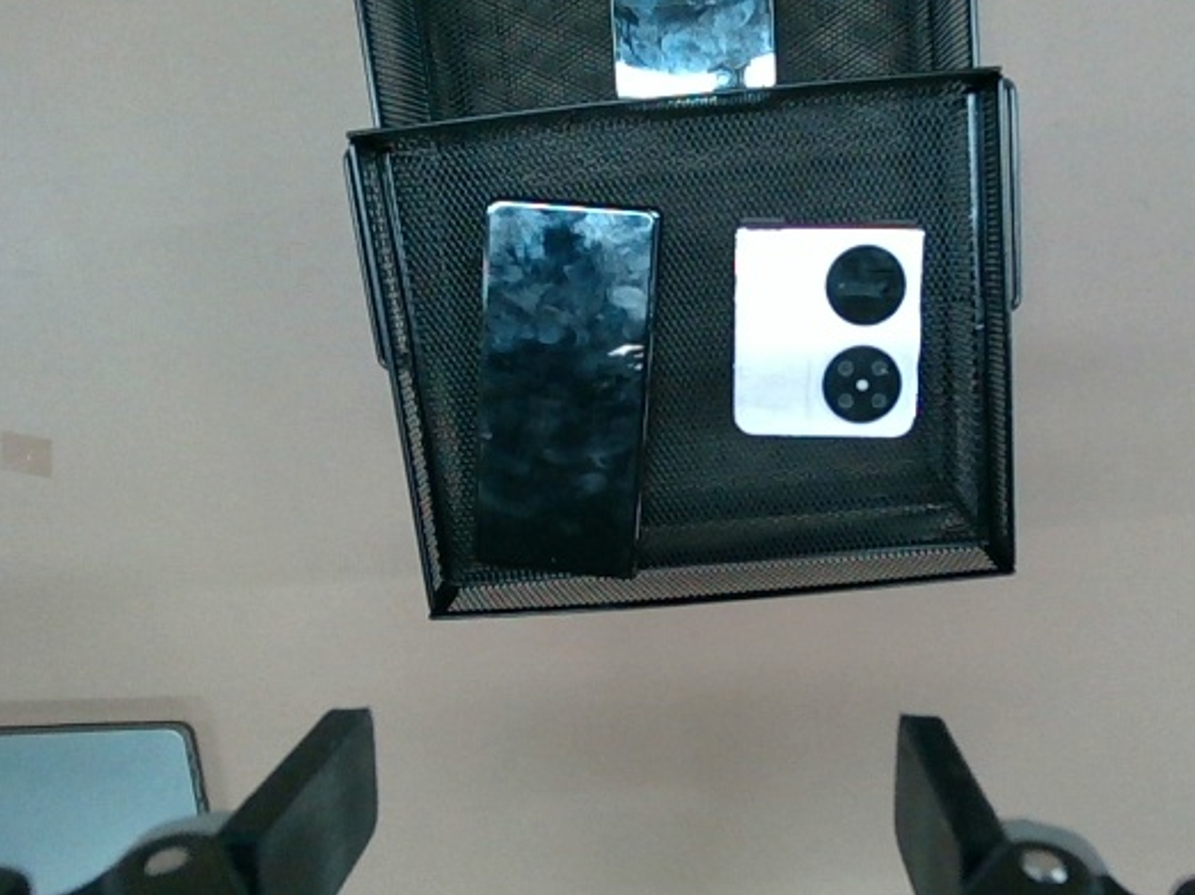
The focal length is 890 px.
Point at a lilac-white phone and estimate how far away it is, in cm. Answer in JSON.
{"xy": [832, 330], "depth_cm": 35.5}
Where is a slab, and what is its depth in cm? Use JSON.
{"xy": [564, 387], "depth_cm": 37.0}
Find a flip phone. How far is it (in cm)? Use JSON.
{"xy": [685, 1], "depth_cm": 40.3}
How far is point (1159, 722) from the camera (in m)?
0.54
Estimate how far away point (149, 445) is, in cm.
52.0
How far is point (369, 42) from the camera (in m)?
0.36
